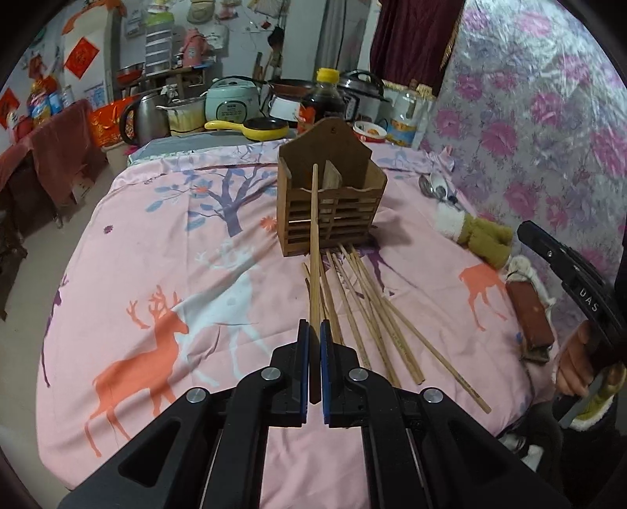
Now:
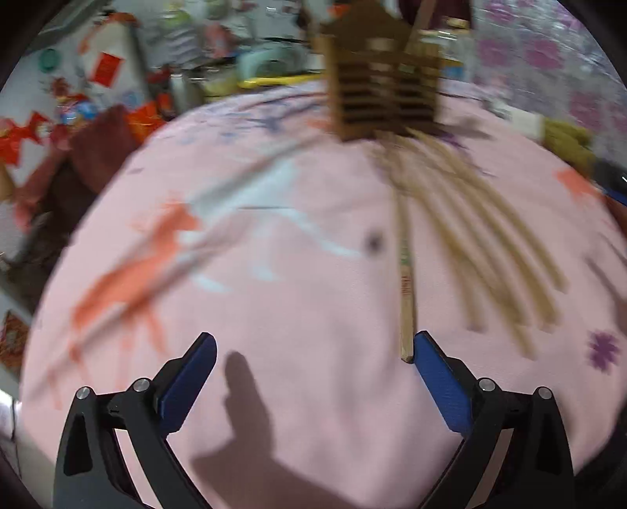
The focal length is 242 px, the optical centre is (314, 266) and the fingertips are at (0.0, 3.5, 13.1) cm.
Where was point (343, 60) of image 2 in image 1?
[294, 198]
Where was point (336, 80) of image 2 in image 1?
[286, 212]
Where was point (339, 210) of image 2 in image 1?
[280, 329]
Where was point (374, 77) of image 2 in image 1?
[317, 209]
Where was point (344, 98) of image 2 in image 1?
[290, 226]
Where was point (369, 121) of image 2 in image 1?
[309, 240]
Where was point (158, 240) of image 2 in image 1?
[159, 338]
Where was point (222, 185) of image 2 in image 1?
[199, 296]
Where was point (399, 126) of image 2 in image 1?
[333, 243]
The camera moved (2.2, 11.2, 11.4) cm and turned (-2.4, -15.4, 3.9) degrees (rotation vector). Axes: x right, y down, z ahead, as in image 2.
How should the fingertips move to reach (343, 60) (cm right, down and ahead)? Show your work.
Same point in image 1: (294, 198)
Lens distortion: too large to triangulate
Estimated depth ≈ 18.2 cm
Right of the camera ≈ 3.0 cm
Down from the camera ≈ -21.6 cm
Offset = (right, down, depth) - fingertips = (3.0, -21.6, 18.2) - (0.0, 3.5, 13.1) = (3.0, -25.1, 5.1) cm
Is that point where the fingertips would close? no
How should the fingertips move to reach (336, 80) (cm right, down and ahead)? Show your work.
Same point in image 1: (286, 212)
Lens distortion: too large to triangulate
Estimated depth ≈ 20.1 cm
Right of the camera ≈ 2.3 cm
Down from the camera ≈ -20.0 cm
Offset = (right, down, depth) - fingertips = (2.3, -20.0, 20.1) - (0.0, 3.5, 13.1) = (2.3, -23.5, 7.0) cm
Is that point where the fingertips would close? no
